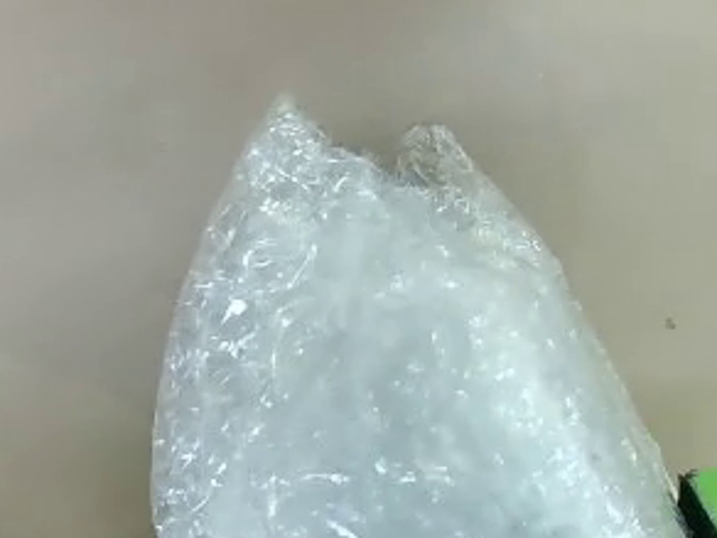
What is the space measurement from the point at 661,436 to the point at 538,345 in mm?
95

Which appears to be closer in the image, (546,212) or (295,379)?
(295,379)

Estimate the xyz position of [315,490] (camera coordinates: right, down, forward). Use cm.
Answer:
(-0.5, 2.5, 9.8)

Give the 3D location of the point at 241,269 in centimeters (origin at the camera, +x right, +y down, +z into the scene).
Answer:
(-1.4, 0.0, 10.3)

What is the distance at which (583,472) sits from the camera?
94 millimetres

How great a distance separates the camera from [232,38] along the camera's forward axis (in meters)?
0.160

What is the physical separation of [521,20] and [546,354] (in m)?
0.084

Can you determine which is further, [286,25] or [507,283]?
[286,25]

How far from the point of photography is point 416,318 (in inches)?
3.76

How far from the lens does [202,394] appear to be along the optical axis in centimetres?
10.3

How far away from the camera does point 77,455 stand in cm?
17.9

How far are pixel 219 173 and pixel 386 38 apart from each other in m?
0.040

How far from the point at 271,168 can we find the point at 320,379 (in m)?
0.026

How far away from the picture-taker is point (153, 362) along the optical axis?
0.570 ft

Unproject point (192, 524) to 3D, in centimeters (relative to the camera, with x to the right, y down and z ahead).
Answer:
(-2.0, 3.1, 10.3)

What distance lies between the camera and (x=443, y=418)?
9.5 centimetres

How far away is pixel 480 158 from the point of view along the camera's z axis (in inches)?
6.43

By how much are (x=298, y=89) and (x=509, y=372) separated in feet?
0.280

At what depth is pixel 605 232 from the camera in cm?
16.6

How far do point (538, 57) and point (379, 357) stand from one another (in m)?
0.085

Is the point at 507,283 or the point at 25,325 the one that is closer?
the point at 507,283
